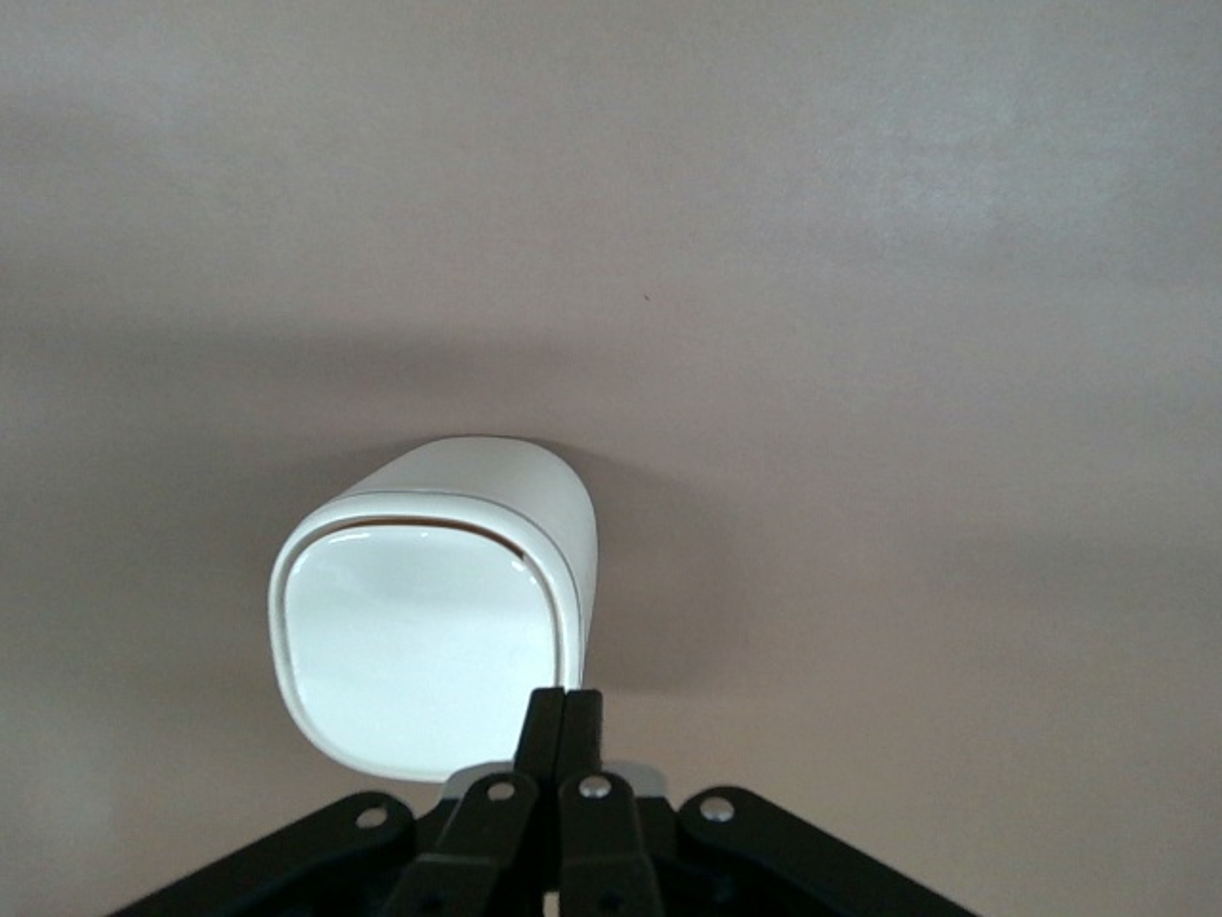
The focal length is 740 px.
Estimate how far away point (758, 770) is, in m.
0.46
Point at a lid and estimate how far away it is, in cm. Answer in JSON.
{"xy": [417, 639], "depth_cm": 29.4}
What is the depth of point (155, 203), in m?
0.39
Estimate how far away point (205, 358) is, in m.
0.41
